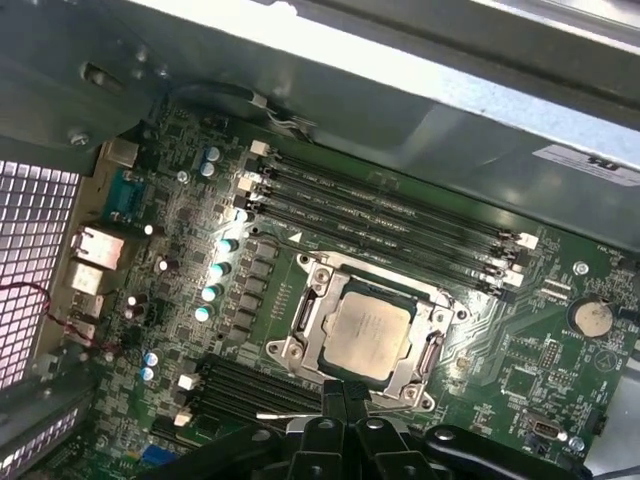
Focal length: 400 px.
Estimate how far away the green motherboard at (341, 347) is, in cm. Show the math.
Actual size: about 29.4 cm
Opposite edges: (118, 291), (605, 414)
Apparent size = sqrt((605 - 118)^2 + (414 - 291)^2) = 502 px
Distance = focal length * actual size / apparent size = 400 * 29.4 / 502 = 23.4 cm
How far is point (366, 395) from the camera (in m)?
0.15
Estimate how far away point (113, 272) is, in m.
0.22
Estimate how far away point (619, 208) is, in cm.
14.6
